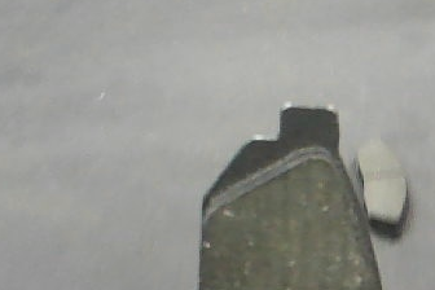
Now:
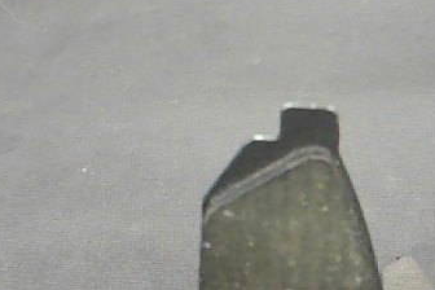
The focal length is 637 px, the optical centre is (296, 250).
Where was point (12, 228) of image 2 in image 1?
[45, 140]
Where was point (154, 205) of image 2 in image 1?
[165, 118]
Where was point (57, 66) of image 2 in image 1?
[67, 20]
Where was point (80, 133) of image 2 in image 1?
[95, 70]
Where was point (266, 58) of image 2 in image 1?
[252, 7]
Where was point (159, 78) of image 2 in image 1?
[160, 25]
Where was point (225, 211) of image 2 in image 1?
moved
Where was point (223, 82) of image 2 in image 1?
[216, 26]
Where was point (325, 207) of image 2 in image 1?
moved
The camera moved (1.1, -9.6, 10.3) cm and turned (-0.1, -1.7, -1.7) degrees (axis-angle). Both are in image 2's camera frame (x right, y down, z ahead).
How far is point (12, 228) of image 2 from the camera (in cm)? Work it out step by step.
Match in image 1: (45, 140)
Lens distortion: small
With the camera's turn undone = (45, 140) rotated by (0.1, 1.7, 1.7) degrees = (70, 133)
Disparity in y = 133 − 228 = -95 px
Pixels from centre = 133 − 250 = -117 px
Depth = (focal length × move down − pixels from centre × move ahead) / disparity = (637 × (-9.6) − (-117) × 10.3) / (-95) = (-6115.2 − (-1205.1)) / (-95) = -4910.1 / (-95) = 51.7 cm
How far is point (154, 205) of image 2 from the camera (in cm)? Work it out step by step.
Match in image 1: (165, 118)
Lens distortion: small
With the camera's turn undone = (165, 118) rotated by (0.1, 1.7, 1.7) degrees = (188, 114)
Disparity in y = 114 − 205 = -91 px
Pixels from centre = 114 − 250 = -136 px
Depth = (focal length × move down − pixels from centre × move ahead) / disparity = (637 × (-9.6) − (-136) × 10.3) / (-91) = (-6115.2 − (-1400.8)) / (-91) = -4714.4 / (-91) = 51.8 cm
